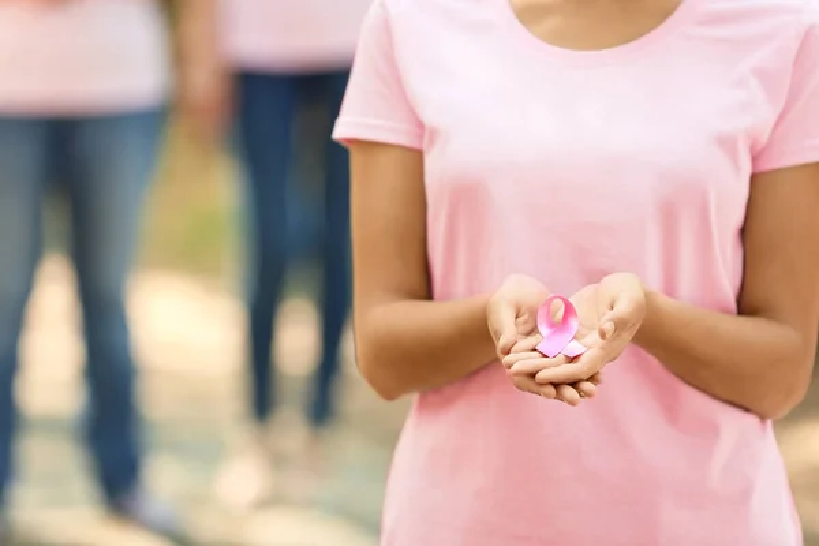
Input: What width must the gripper clear to close on the pink ribbon? Answer in a sentence.
Output: A gripper closing on the pink ribbon needs an opening of about 0.04 metres.
Input: From the camera's point of view, is the pink ribbon or the sneaker seen at (247, 474) farther away? Answer in a sentence.
Output: Of the pair the sneaker seen at (247, 474) and the pink ribbon, the one farther out is the sneaker.
Input: How far is the blue jeans seen at (273, 221) from where the picture was taken? Answer in a sentence.
Output: The blue jeans seen at (273, 221) is at a depth of 4.47 metres.
